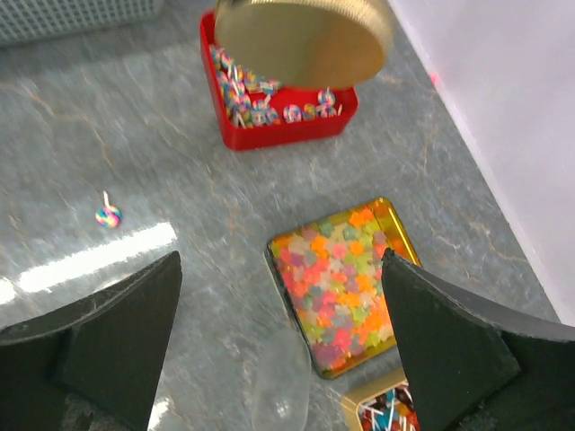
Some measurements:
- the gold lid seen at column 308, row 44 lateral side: right
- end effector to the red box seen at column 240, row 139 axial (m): 0.288
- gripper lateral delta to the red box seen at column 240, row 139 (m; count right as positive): -0.055
